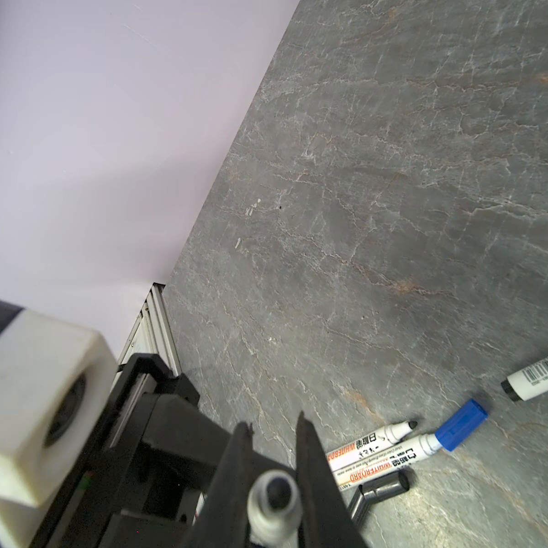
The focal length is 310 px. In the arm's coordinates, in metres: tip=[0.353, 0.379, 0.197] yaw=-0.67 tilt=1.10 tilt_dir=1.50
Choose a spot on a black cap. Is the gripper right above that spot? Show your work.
Black cap: pixel (505, 383)
Going straight down, the gripper lands at: (463, 410)
Offset right in the picture: about 0.027 m
Offset up in the picture: about 0.016 m
Picture right, in the arm's axes = (cos(yaw), sin(yaw)) = (cos(-0.67), sin(-0.67)) = (0.784, -0.621)
Picture up, in the arm's axes = (-sin(yaw), cos(yaw)) = (0.621, 0.784)
Move = offset right * picture right + offset up * picture up = 0.027 * (0.784, -0.621) + 0.016 * (0.621, 0.784) = (0.031, -0.004) m
Goal = tip + move = (0.353, 0.379) + (0.031, -0.004) = (0.384, 0.375) m
Distance to move = sqrt(0.031^2 + (-0.004)^2) = 0.031 m
Lined up (within 0.02 m)? 0.031 >= 0.02, so no
